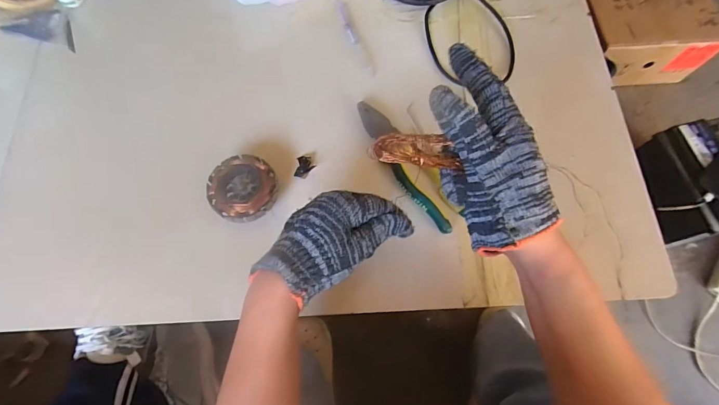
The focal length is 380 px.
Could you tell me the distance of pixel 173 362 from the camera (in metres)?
0.685

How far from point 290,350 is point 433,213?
8.92 inches

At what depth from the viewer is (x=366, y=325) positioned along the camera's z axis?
0.818 metres

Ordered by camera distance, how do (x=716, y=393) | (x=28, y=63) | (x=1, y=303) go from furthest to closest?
(x=716, y=393), (x=28, y=63), (x=1, y=303)

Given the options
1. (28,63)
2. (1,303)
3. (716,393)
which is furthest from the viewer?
(716,393)

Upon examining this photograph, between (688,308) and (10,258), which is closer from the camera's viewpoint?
(10,258)

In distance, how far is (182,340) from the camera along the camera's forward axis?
0.696 metres

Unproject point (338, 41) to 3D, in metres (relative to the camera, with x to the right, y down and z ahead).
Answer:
(-0.029, -0.222, 0.527)

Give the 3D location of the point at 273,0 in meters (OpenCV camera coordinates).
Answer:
(-0.118, -0.278, 0.526)

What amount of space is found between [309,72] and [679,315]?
90.3cm

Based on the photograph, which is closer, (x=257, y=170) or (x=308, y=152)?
(x=257, y=170)

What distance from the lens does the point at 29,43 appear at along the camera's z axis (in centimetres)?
51.2

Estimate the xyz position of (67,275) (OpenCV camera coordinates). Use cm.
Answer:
(-32.3, 8.1, 42.7)

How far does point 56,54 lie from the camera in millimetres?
514

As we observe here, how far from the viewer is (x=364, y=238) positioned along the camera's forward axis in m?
0.325

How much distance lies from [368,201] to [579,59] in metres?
0.400

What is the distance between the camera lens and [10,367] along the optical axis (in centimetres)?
74.6

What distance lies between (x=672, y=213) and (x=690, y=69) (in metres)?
0.464

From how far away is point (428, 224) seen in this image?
44.3 cm

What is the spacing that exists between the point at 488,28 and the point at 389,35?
0.144m

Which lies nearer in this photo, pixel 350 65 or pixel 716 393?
pixel 350 65

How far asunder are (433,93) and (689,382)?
928mm

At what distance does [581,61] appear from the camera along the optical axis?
51.9 centimetres
